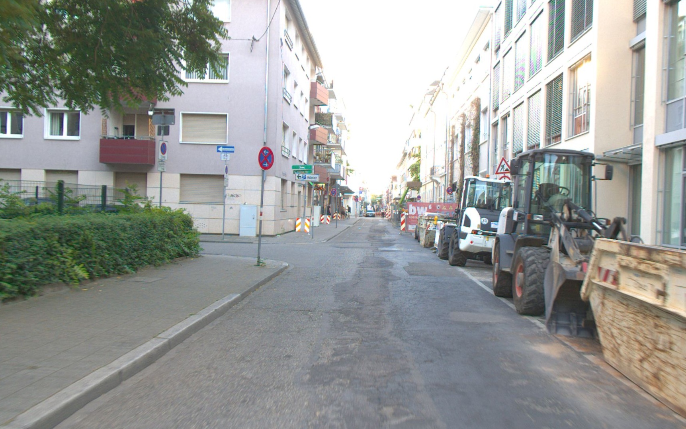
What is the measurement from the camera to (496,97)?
1447 inches

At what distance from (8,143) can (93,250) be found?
2300 centimetres

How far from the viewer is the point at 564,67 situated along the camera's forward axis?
2316 centimetres

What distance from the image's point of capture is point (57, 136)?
103ft

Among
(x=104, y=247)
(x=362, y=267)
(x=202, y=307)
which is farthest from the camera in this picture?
(x=362, y=267)

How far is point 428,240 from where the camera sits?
88.0 ft

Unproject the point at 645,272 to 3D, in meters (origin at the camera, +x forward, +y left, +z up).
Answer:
(5.90, -2.80, -0.51)

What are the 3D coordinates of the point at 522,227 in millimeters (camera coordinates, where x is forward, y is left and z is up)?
(11532, -3223, -229)

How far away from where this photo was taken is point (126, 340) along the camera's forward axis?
6746 mm

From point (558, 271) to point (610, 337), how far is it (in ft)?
4.64

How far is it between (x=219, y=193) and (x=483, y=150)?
1812 centimetres

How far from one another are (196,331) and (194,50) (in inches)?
336

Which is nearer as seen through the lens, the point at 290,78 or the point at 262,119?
the point at 262,119

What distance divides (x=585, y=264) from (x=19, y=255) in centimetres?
742

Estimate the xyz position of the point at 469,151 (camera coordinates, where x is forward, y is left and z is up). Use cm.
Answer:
(4285, -844, 404)

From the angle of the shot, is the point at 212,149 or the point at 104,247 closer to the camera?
the point at 104,247

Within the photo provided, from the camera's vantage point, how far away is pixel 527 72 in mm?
29140

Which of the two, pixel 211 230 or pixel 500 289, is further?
pixel 211 230

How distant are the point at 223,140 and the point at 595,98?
1748 centimetres

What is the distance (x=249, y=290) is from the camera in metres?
11.6

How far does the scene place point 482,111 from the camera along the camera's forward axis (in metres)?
42.4

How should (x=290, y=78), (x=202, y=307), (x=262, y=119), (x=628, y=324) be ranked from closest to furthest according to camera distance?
(x=628, y=324)
(x=202, y=307)
(x=262, y=119)
(x=290, y=78)

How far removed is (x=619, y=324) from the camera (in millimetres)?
6580
